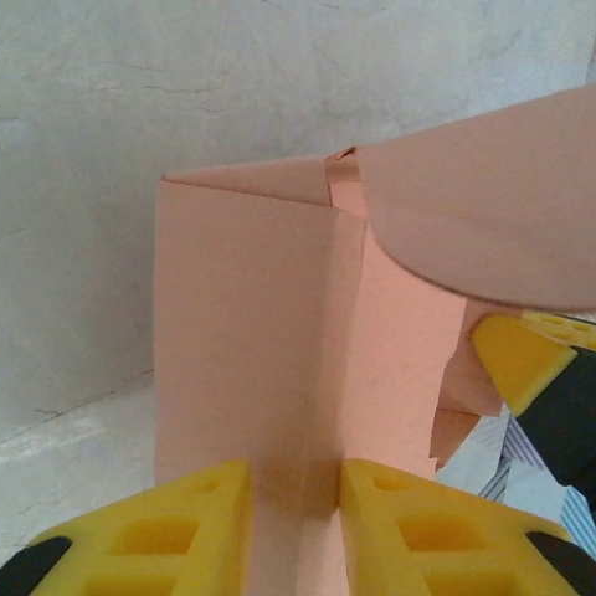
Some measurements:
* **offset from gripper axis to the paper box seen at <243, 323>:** left by 1.0 cm, up by 2.9 cm
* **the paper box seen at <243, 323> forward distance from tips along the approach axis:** 1.1 cm
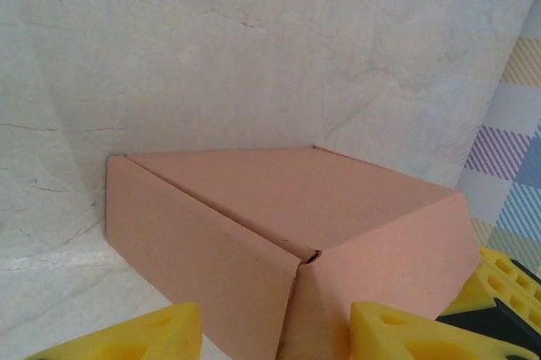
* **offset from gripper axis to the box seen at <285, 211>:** right by 0.4 cm, up by 1.4 cm
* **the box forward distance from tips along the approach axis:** 3.2 cm
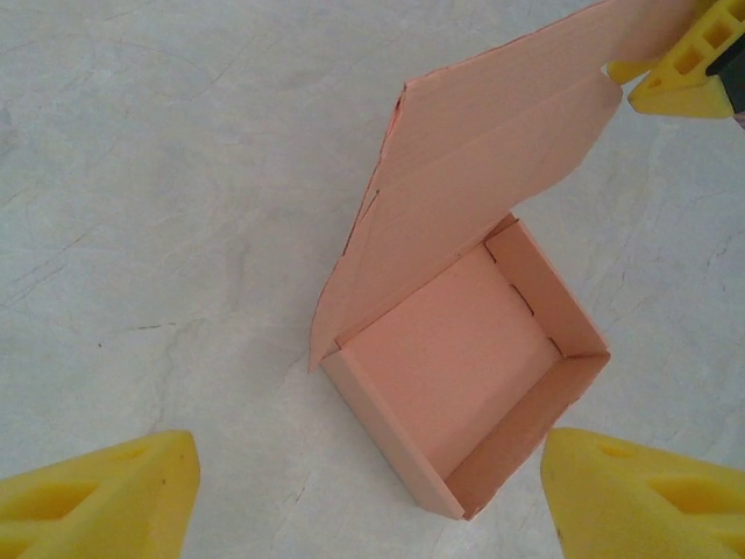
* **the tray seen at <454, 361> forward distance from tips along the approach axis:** 16.9 cm
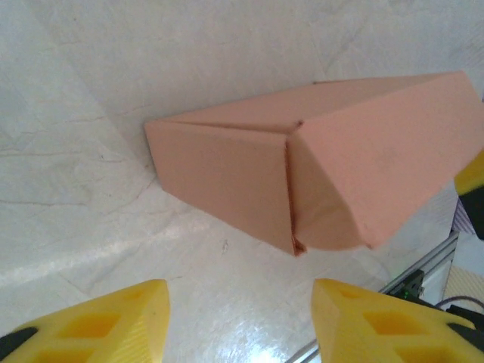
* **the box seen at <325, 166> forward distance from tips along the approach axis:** 0.7 cm
